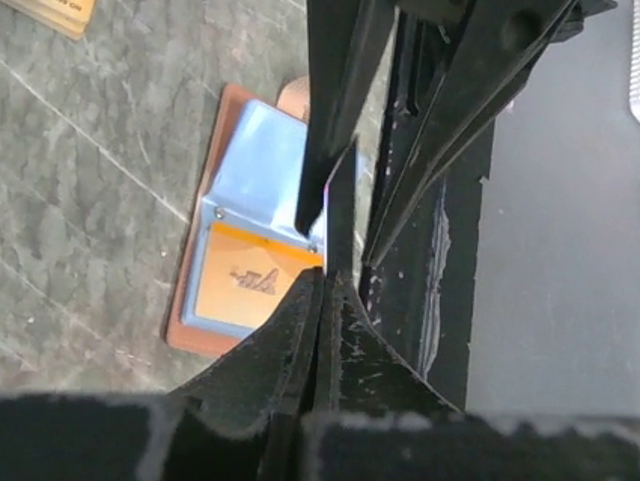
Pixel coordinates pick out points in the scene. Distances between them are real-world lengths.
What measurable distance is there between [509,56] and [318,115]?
0.049 metres

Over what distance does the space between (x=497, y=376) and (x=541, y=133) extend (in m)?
0.255

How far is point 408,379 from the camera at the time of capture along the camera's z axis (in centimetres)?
8.7

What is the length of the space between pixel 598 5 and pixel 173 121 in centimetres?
30.3

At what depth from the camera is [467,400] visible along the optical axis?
0.516m

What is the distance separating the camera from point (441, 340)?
0.501 meters

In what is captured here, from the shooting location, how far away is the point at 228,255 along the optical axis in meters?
0.375

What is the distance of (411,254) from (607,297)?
330 millimetres

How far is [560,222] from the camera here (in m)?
0.655

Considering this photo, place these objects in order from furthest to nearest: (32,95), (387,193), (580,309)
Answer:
1. (580,309)
2. (32,95)
3. (387,193)

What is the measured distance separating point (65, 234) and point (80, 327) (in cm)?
4.7

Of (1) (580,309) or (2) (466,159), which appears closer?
(2) (466,159)

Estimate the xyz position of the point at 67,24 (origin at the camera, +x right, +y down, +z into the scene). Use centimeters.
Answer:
(-12.9, -11.0, 33.3)

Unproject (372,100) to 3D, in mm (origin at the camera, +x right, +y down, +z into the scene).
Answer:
(40, -106, 485)

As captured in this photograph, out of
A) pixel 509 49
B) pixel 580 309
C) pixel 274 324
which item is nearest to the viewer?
pixel 274 324

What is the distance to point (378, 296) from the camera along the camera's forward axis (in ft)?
1.532

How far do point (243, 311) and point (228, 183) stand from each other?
74 millimetres

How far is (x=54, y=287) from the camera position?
322 millimetres

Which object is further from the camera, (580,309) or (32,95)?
(580,309)

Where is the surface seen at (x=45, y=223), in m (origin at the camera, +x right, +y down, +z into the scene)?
(-0.133, -0.008, 0.322)

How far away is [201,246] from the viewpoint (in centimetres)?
36.6

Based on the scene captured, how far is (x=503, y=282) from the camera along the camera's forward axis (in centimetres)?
57.2

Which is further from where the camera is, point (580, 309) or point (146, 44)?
point (580, 309)
